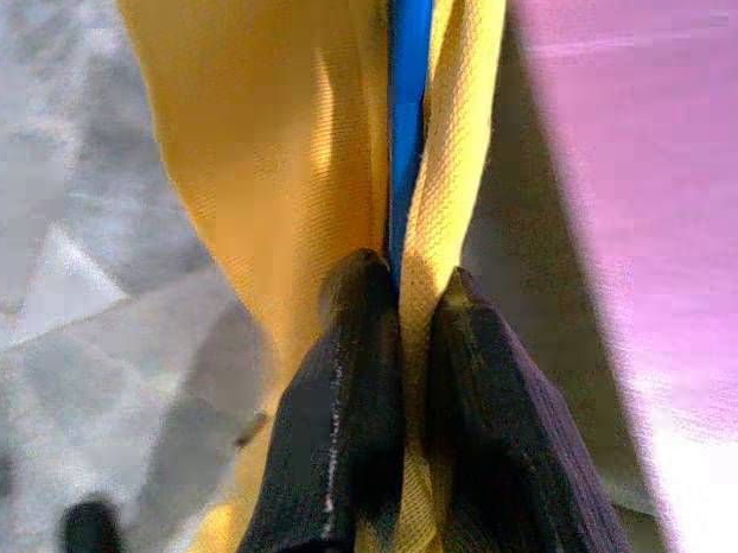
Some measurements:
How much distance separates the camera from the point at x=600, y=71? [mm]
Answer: 241 millimetres
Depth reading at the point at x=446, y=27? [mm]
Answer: 75 millimetres
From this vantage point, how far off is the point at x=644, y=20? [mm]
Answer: 243 millimetres
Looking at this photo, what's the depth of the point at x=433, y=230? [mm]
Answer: 73 millimetres
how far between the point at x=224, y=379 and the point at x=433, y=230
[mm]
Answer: 630 millimetres
